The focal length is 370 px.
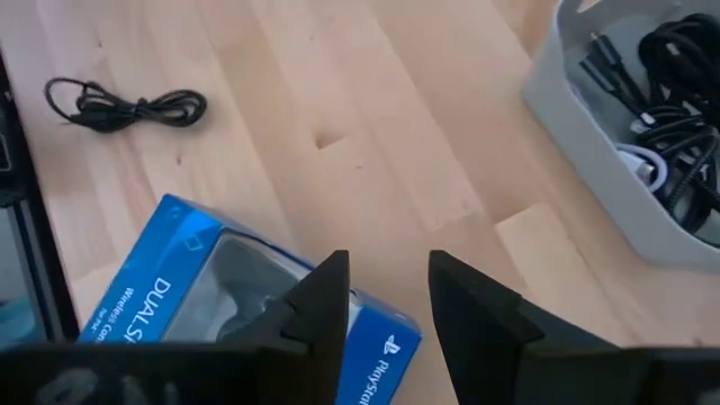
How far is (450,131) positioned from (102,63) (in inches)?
12.74

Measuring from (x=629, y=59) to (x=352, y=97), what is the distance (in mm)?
223

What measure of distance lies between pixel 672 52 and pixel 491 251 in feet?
0.572

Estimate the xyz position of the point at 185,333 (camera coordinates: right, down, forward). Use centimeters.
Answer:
(-11.2, 8.4, 23.3)

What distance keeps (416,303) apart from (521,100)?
182mm

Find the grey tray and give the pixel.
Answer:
(585, 101)

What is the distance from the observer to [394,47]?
0.312 m

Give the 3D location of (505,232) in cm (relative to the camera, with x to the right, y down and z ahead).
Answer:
(11.1, 2.2, 27.4)

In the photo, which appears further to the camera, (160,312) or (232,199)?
(232,199)

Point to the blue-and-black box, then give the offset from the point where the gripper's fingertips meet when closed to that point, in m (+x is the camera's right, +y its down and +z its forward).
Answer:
(191,270), offset (-0.113, 0.022, 0.113)

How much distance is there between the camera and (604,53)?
285 mm

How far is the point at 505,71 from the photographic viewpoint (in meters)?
0.299

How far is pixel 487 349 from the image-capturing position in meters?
0.070

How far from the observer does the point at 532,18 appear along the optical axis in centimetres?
30.5

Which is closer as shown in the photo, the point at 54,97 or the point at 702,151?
the point at 702,151

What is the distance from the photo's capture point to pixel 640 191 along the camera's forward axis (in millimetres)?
222

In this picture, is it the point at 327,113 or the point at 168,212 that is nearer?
the point at 168,212

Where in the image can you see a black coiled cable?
(125, 107)

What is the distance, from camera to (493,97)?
29.6 cm

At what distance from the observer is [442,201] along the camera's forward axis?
0.929 ft
